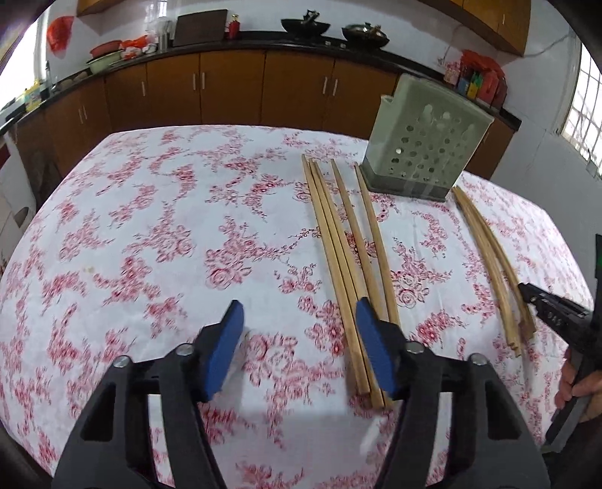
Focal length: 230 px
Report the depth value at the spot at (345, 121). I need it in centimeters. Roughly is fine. About 126 cm from the camera.
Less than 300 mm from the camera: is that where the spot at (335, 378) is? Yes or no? yes
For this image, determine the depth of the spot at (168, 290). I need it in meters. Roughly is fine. I'd estimate 0.15 m.
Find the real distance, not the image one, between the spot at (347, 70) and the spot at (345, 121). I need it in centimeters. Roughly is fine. ~33 cm
